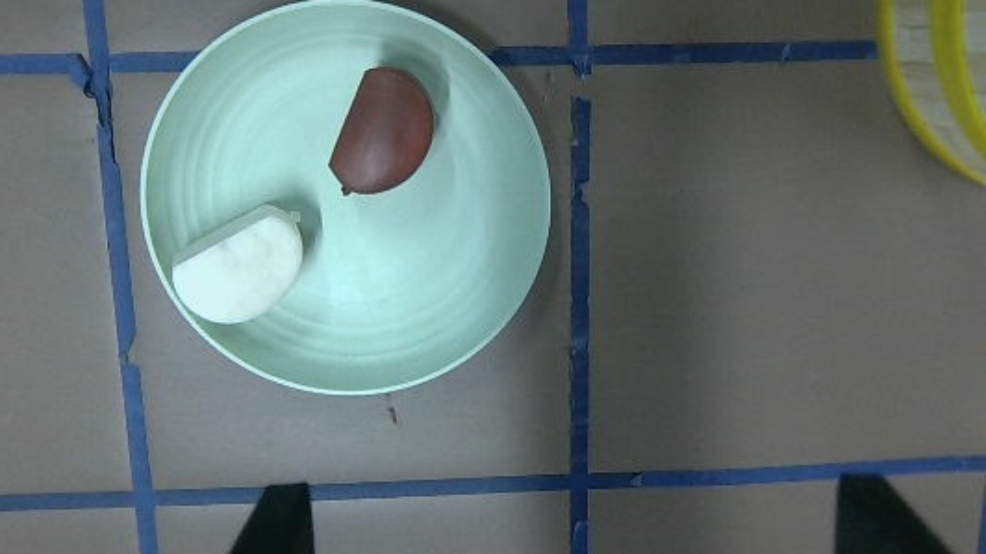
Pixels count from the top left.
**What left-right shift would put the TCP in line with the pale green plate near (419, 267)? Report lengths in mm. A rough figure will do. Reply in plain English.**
For the fingers to line up with the pale green plate, the hand should shift 58 millimeters to the left.

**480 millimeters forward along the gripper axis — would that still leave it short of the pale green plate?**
No

